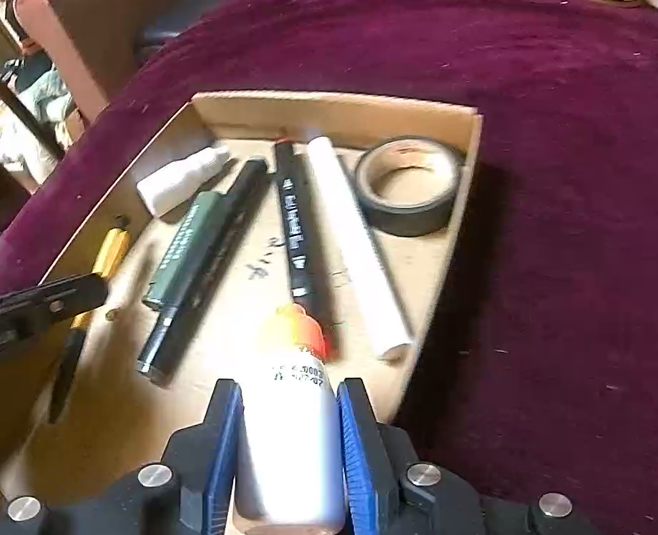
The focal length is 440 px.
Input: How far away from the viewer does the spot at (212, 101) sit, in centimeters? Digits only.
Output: 28.5
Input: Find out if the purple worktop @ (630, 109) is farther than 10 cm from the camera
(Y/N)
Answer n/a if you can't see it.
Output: Y
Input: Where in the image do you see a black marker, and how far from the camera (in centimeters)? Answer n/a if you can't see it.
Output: (301, 244), 21.4 cm
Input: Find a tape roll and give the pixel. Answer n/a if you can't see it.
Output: (409, 184)
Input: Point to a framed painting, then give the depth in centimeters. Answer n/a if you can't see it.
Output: n/a
